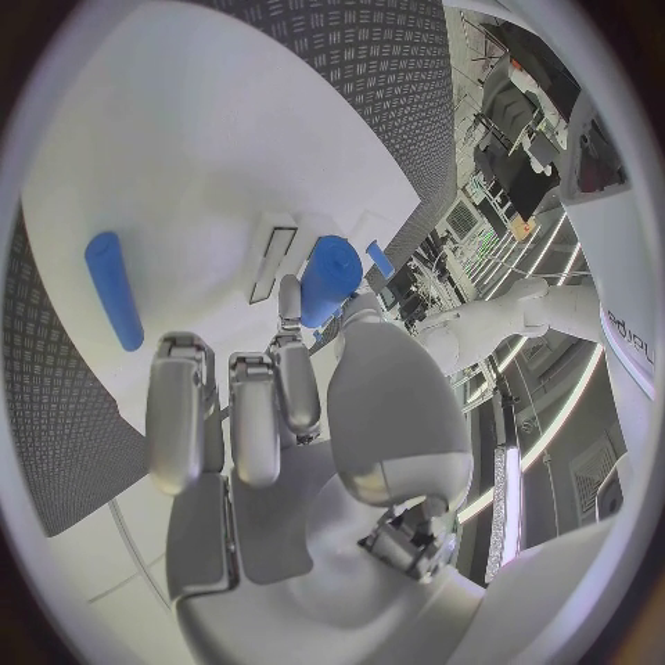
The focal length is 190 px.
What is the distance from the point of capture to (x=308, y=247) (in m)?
0.147

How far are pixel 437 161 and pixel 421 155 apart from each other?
0.056 metres

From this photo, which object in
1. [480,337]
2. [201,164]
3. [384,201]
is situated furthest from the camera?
[480,337]

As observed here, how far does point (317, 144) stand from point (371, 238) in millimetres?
153

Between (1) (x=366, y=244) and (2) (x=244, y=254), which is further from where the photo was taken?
(1) (x=366, y=244)

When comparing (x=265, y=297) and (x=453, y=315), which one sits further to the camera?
(x=453, y=315)

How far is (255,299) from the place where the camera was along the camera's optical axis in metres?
0.143

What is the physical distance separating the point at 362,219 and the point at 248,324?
0.140 metres

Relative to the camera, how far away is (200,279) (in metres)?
0.095

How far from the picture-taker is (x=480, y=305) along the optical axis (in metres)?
0.323

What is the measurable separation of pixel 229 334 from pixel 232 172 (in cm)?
11.5

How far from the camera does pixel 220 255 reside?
0.095 m

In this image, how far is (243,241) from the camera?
100 mm

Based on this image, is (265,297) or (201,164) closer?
(201,164)

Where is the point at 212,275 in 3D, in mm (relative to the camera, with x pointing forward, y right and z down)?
(99, -69, -28)

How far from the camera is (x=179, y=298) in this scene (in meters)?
0.091

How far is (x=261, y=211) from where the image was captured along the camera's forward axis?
0.094 meters

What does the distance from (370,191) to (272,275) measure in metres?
0.107

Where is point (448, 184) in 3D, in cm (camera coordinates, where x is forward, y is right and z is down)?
(29.6, 25.6, -24.7)

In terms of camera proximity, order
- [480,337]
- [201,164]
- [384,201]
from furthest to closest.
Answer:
[480,337] > [384,201] > [201,164]

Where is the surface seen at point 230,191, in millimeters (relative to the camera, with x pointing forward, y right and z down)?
(73, -46, -54)

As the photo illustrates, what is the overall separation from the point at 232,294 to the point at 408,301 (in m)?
1.748

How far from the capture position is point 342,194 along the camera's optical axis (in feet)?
0.426
